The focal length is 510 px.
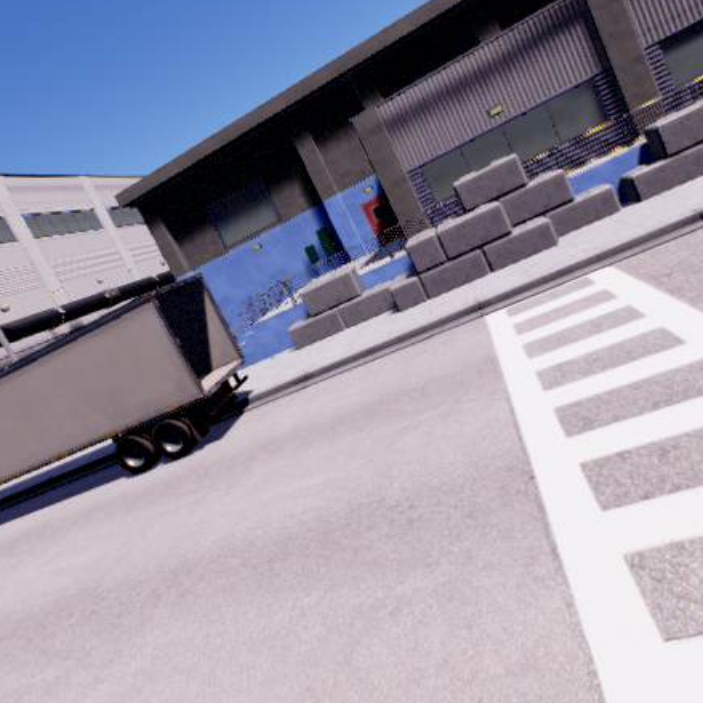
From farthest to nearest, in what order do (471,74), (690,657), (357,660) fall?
(471,74) → (357,660) → (690,657)

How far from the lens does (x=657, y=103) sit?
16.2m

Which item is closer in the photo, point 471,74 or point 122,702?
point 122,702

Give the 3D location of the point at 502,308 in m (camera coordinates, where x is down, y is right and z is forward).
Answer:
(-1.07, 3.54, 12.34)

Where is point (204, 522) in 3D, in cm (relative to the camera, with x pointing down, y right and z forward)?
(284, -249, 867)

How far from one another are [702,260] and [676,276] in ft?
2.12

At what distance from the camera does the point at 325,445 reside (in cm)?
938

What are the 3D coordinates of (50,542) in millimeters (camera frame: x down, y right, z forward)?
(4272, -6823, 11520)

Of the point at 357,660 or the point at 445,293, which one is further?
the point at 445,293

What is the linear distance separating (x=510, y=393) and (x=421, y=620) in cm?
415

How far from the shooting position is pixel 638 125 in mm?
16464

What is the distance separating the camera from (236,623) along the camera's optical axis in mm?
5773

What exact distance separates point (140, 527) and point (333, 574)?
561 centimetres

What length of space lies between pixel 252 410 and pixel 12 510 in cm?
940

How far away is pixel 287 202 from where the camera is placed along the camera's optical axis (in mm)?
27498

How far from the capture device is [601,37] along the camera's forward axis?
15.8 metres

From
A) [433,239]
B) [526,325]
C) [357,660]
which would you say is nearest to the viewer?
[357,660]

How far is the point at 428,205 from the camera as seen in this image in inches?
727

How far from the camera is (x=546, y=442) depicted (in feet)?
20.7

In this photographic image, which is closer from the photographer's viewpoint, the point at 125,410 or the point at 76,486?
the point at 125,410

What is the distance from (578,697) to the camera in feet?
11.5

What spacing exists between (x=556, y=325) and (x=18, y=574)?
1181cm

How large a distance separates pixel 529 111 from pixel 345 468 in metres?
14.6
